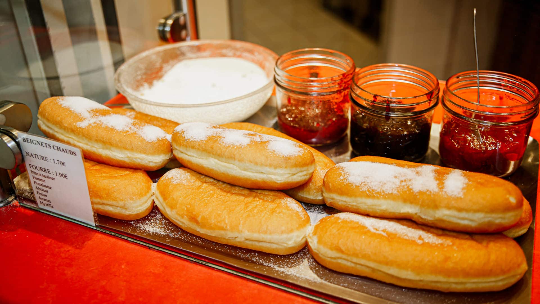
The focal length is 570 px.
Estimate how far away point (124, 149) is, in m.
0.52
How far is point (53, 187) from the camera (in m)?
0.51
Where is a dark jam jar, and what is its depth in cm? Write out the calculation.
Position in the image: (392, 111)
Edges: (384, 156), (401, 64)
Apparent size = √((401 − 384)² + (156 − 64)²) = 94 px
Physical size ≈ 9.1 cm
Distance = focal length × physical size ÷ apparent size = 570 × 9.1 ÷ 94 = 55.2 cm
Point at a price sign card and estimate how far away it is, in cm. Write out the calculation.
Position in the image: (58, 177)
Edges: (27, 133), (94, 225)
Apparent size = √((94 − 27)² + (225 − 133)²) = 114 px
Physical size ≈ 10.0 cm
Distance = focal length × physical size ÷ apparent size = 570 × 10.0 ÷ 114 = 50.0 cm
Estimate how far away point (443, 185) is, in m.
0.44
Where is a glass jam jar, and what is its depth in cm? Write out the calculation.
Position in the image: (313, 94)
Edges: (313, 48), (314, 145)
Apparent size = √((314 − 313)² + (145 − 48)²) = 97 px
Physical size ≈ 10.1 cm
Distance = focal length × physical size ÷ apparent size = 570 × 10.1 ÷ 97 = 59.4 cm
